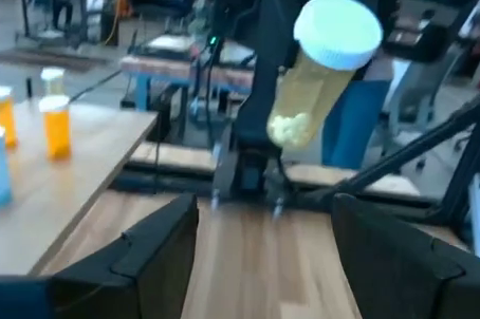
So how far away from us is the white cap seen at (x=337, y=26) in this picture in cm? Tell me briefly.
Maybe 11cm.

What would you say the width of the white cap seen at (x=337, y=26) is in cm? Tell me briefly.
About 3cm.

